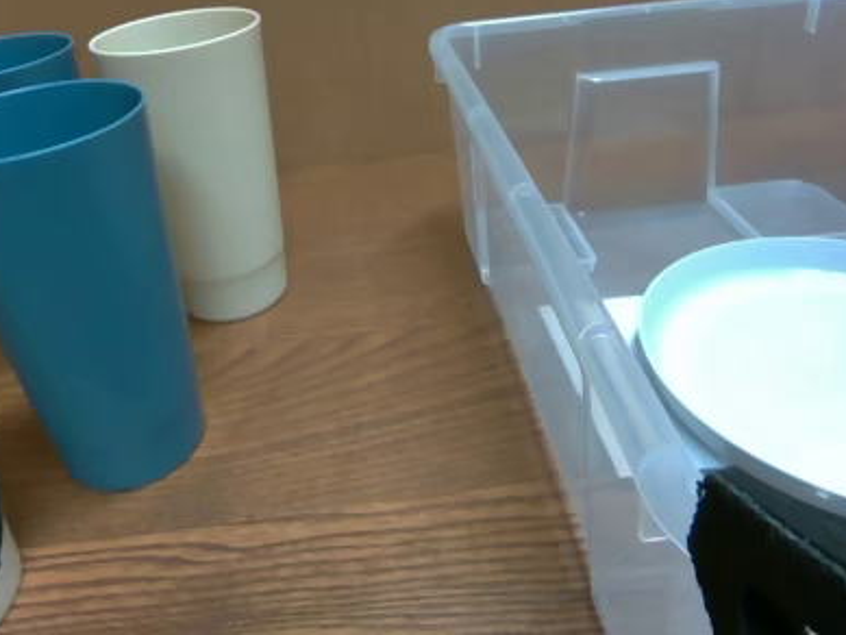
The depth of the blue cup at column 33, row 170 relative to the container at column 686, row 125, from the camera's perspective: closer.
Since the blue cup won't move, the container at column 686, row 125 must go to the left in the image to meet it.
